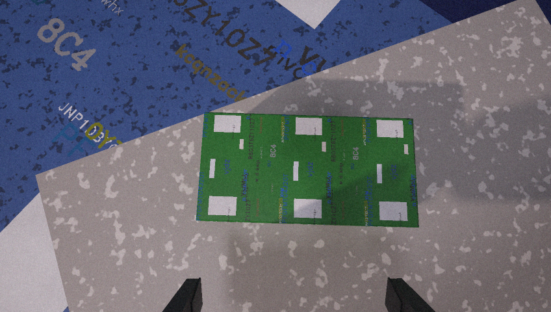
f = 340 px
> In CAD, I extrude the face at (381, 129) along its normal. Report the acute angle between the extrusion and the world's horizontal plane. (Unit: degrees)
90°
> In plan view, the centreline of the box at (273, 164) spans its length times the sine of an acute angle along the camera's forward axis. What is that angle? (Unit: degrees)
2°
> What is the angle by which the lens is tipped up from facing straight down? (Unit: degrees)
12°
